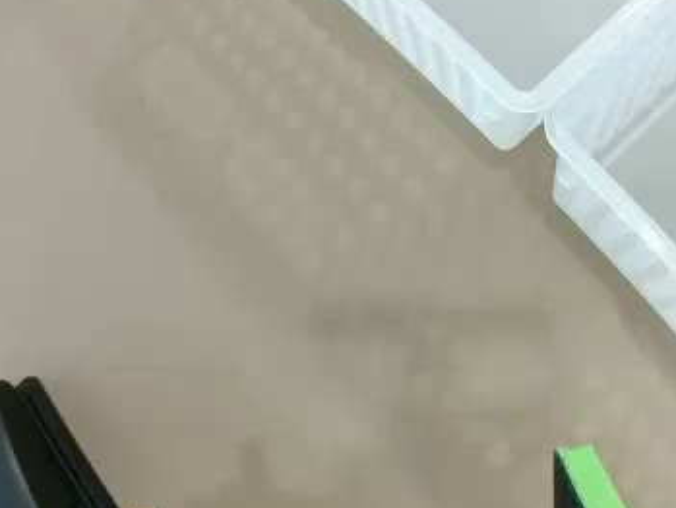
> Now find how far the surface at (231, 274) is from the surface at (597, 18).
17.1 cm
> Please report the distance between the lens and the surface at (496, 464).
23.2 cm
> Estimate the distance that separates the surface at (374, 249) and the surface at (599, 307).
8.3 cm
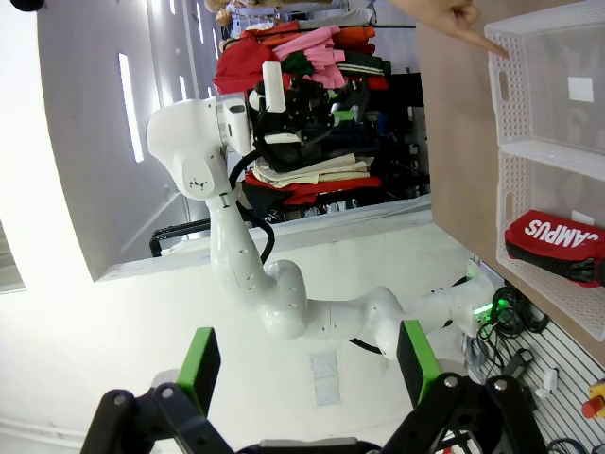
> Now find how far the surface at (338, 18) is from the surface at (258, 184).
215.5 cm
> Please report the distance between the lens and the surface at (338, 18).
303.9 cm
> Estimate the distance that separates the surface at (418, 209) and the surface at (248, 356).
151.0 cm
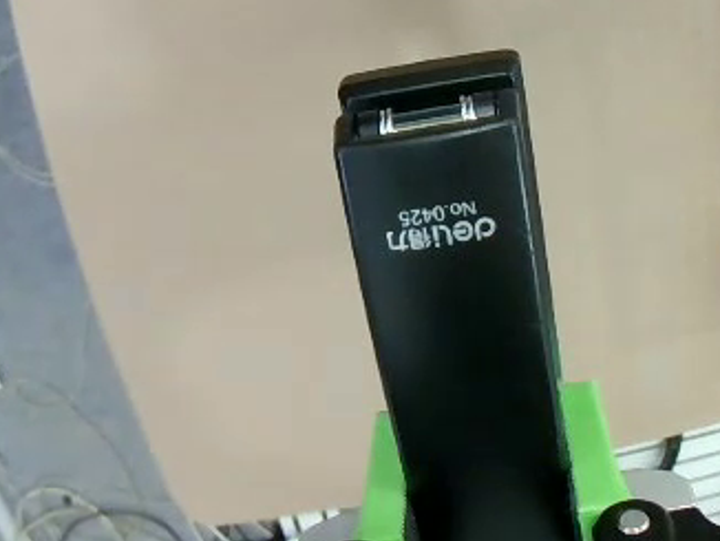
> Now find how far the surface at (135, 237) is from the surface at (405, 533).
41.4 cm
> Please report the distance between the lens and the surface at (120, 9).
43.8 cm
> Estimate the distance that separates the surface at (363, 400) and the surface at (120, 9).
30.2 cm
